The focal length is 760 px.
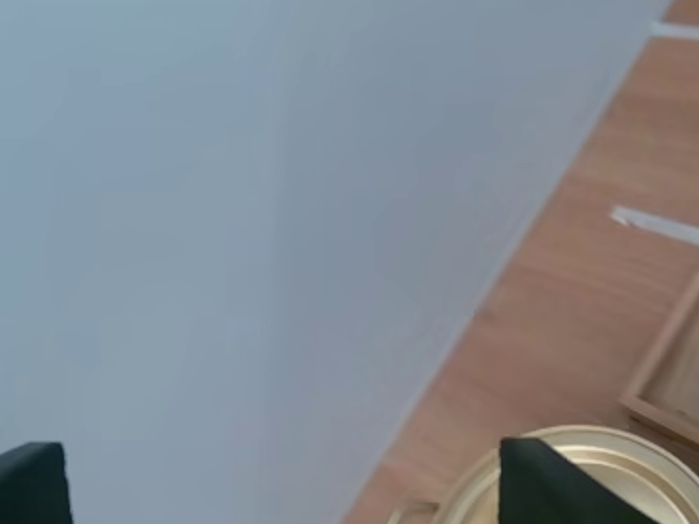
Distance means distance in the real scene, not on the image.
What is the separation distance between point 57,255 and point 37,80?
81 mm

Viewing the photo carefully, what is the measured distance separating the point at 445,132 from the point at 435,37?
63mm

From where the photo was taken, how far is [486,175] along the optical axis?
54.1cm

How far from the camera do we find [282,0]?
39.6 cm

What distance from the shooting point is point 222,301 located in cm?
43.2

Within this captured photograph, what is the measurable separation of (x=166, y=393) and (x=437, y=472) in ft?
0.690

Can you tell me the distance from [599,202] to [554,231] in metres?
0.039

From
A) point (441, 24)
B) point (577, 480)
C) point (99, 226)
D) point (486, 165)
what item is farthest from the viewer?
point (486, 165)

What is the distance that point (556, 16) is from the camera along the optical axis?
21.09 inches

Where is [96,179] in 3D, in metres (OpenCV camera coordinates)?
(-0.120, -0.039, 0.362)

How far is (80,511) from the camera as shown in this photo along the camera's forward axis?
1.361ft

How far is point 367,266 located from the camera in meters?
0.497

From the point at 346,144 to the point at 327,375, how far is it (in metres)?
0.155

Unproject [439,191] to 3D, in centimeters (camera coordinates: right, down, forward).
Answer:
(6.2, -4.8, 51.7)

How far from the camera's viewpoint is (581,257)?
1.798ft

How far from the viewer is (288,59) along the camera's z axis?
0.409 meters

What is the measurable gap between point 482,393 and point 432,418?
43mm

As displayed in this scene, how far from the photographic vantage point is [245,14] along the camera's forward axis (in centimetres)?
38.5

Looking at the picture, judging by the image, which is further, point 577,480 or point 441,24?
point 441,24

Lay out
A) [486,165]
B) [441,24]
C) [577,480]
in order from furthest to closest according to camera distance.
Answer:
1. [486,165]
2. [441,24]
3. [577,480]

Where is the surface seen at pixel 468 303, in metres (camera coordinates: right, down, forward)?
(0.091, 0.032, 0.572)

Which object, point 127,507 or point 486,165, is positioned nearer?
point 127,507
